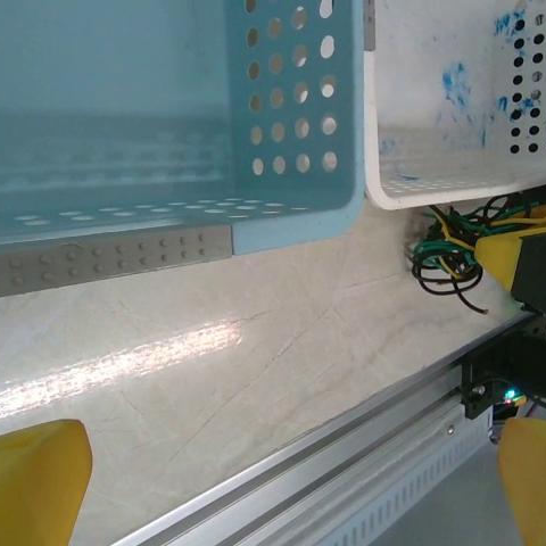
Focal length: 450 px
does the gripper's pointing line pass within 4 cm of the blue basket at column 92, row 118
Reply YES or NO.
NO
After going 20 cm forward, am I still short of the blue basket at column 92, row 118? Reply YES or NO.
NO
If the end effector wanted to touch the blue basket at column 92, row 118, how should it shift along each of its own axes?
8.3 cm left, 4.9 cm up and 12.9 cm forward
